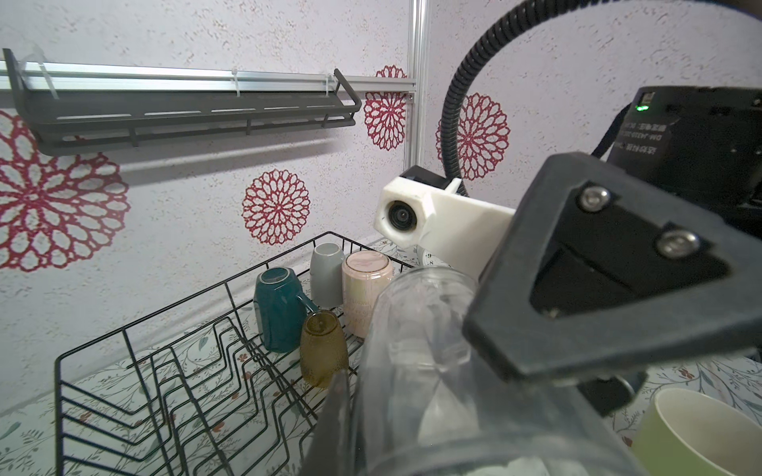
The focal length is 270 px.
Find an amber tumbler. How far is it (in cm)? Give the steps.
Position in the image: (324, 344)
Endpoints: (300, 349), (347, 348)
Span in the image = √((347 − 300)² + (349 − 348)²) = 47 px
Real span ≈ 6.4 cm
Depth = focal length × real span ÷ span in the image = 270 × 6.4 ÷ 47 = 36.8 cm
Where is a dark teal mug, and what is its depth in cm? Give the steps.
Position in the image: (284, 304)
Endpoints: (276, 268), (296, 348)
Span in the image = √((296 − 276)² + (348 − 268)²) = 82 px
Real span ≈ 12.4 cm
Depth = focal length × real span ÷ span in the image = 270 × 12.4 ÷ 82 = 40.8 cm
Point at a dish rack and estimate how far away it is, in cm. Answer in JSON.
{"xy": [204, 404], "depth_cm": 37.8}
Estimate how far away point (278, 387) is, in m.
0.39
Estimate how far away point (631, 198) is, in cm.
7.4
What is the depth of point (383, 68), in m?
0.68
